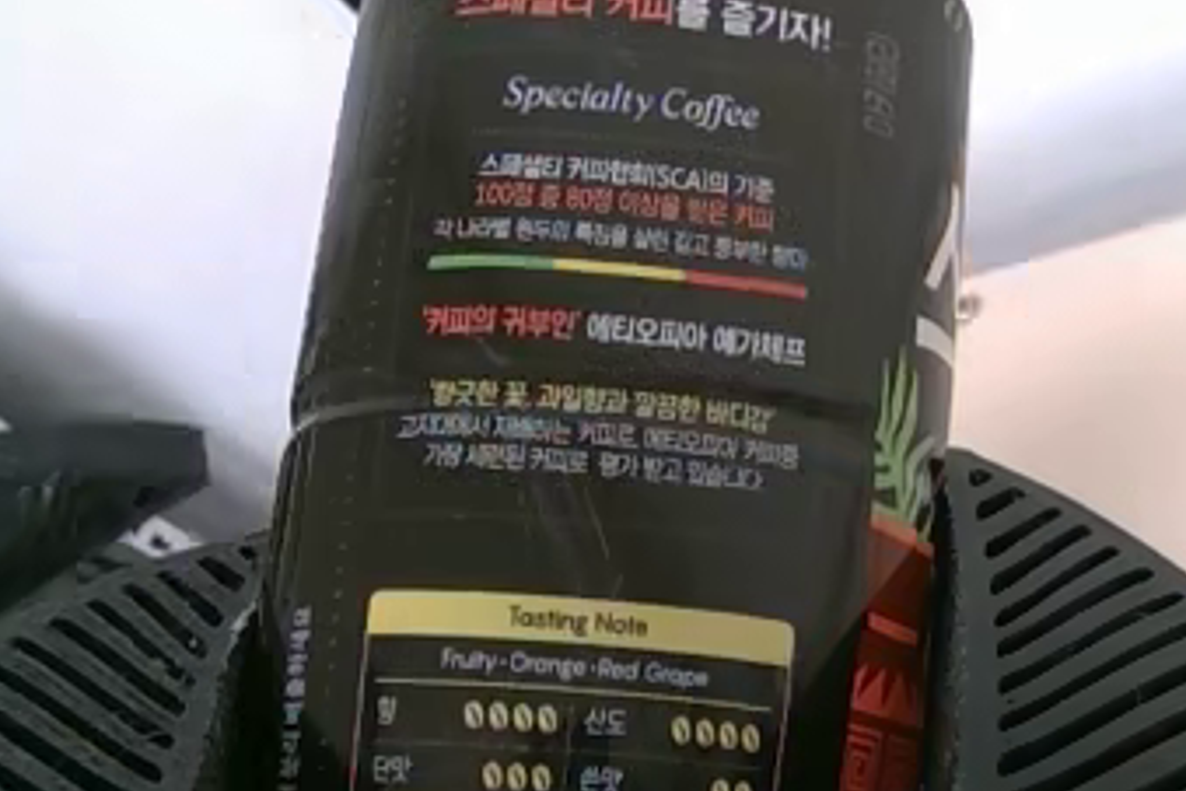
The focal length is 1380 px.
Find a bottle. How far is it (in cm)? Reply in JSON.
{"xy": [579, 708], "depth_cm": 9.7}
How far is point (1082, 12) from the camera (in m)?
0.507
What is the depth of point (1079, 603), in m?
0.101
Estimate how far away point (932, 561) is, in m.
0.110
